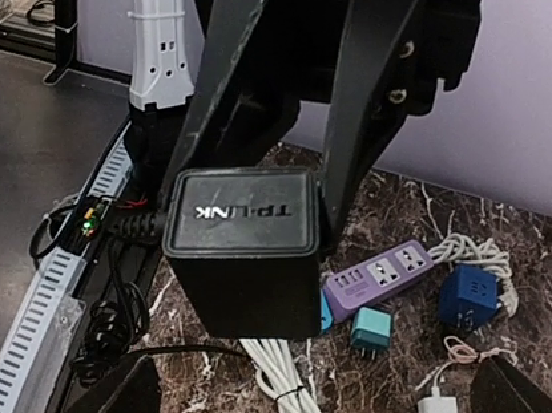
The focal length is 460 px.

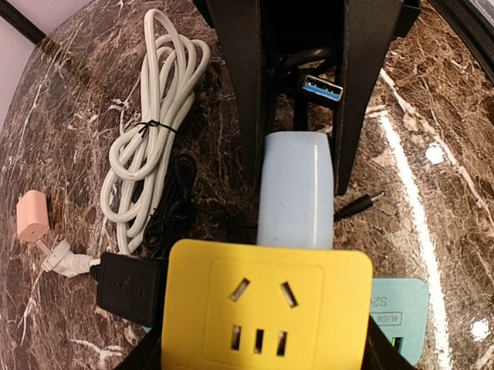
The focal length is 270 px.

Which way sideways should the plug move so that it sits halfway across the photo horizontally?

right

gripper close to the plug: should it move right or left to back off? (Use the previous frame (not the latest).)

left

